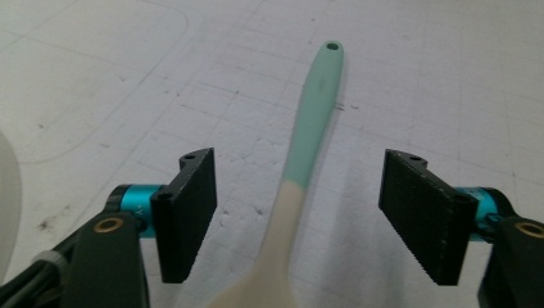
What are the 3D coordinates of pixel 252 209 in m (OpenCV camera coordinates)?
(-0.009, 0.024, 0.120)

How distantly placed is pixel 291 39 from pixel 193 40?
6.6 cm

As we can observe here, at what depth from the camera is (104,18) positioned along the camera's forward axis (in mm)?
199

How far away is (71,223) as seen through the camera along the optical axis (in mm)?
115

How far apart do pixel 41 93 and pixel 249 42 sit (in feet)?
0.412

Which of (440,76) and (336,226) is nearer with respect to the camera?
(336,226)

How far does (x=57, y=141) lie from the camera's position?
0.454 ft

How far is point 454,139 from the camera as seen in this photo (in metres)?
0.143

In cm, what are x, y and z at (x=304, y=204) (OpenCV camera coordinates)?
(1.4, 2.2, 12.2)

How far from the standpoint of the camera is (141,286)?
0.154ft

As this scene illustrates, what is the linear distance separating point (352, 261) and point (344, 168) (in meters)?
0.042

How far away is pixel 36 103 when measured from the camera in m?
0.152

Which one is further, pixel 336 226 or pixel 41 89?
pixel 41 89

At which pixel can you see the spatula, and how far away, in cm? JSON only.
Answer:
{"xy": [308, 148], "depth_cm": 13.5}

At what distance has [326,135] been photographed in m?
0.143

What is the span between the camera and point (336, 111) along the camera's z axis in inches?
6.01

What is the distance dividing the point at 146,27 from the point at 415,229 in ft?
0.667

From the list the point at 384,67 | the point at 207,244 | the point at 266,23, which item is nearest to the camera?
the point at 207,244
